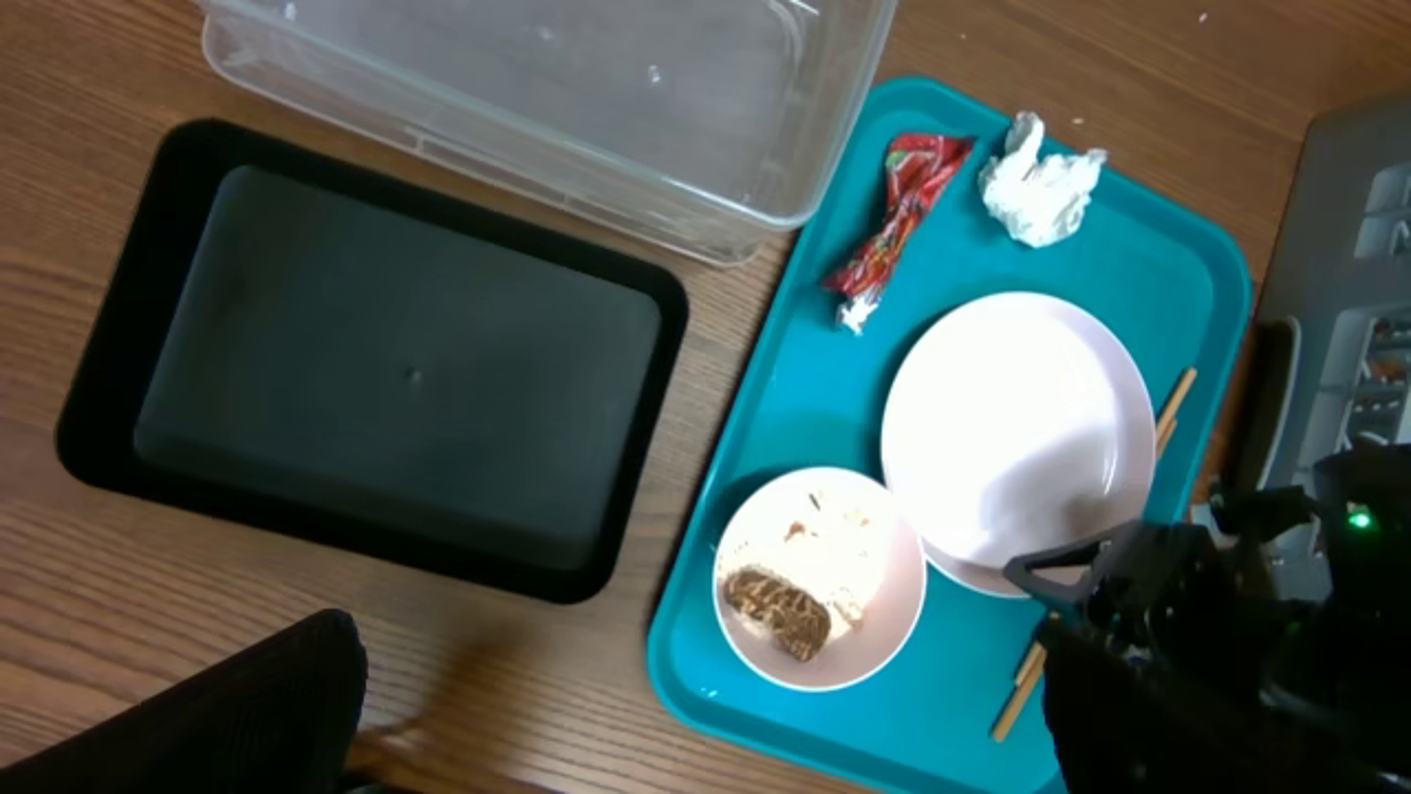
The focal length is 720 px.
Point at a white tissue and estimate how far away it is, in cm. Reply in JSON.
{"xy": [1037, 190], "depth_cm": 42.8}
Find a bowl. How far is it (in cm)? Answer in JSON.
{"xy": [885, 565], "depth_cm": 41.1}
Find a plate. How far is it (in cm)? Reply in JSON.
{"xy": [1017, 422], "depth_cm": 45.4}
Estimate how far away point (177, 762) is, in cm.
6.3
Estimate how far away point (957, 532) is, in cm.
44.5
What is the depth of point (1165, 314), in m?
0.479
